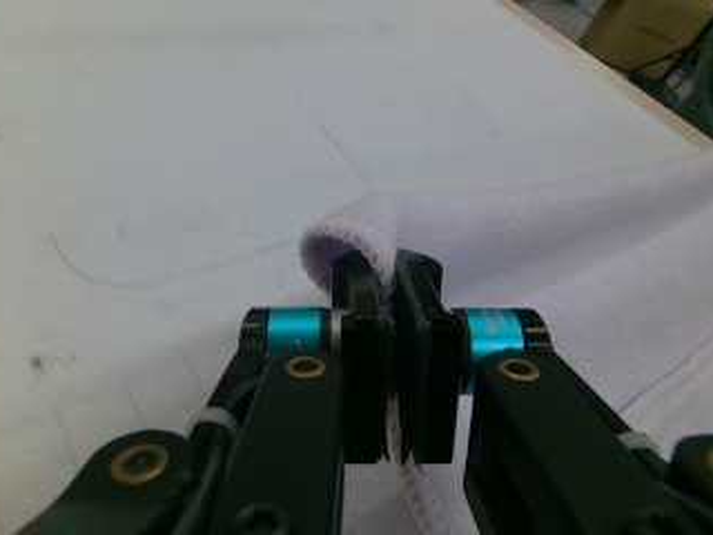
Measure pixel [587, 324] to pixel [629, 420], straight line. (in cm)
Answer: ~4.2 cm
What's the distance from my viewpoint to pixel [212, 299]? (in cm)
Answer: ~17.7 cm
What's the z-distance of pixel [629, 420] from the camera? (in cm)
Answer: ~20.2 cm
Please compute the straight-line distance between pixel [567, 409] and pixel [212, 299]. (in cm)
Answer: ~13.9 cm
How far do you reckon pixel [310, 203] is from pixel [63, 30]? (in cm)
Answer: ~17.3 cm
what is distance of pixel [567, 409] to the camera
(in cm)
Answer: ~6.5 cm
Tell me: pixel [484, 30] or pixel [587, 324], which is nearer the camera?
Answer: pixel [587, 324]
